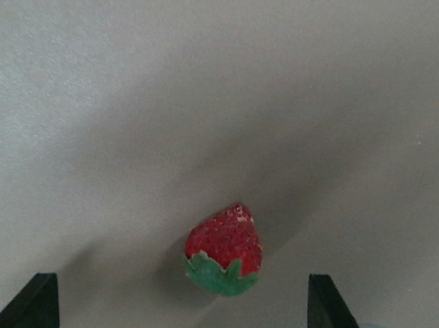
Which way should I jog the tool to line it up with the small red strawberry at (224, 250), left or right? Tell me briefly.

To center on the small red strawberry at (224, 250), the arm must translate right.

